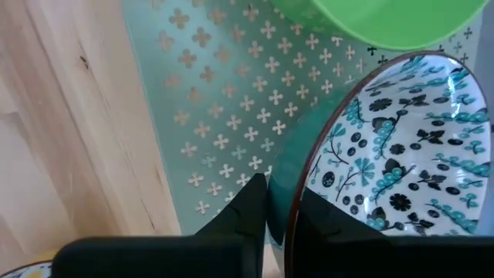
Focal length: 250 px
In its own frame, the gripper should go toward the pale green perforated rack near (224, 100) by 0.036 m to the left and 0.004 m up.
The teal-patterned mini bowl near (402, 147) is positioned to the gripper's right.
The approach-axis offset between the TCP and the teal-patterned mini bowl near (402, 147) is 0.046 m.
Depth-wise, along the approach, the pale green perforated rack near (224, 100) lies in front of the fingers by 0.164 m.
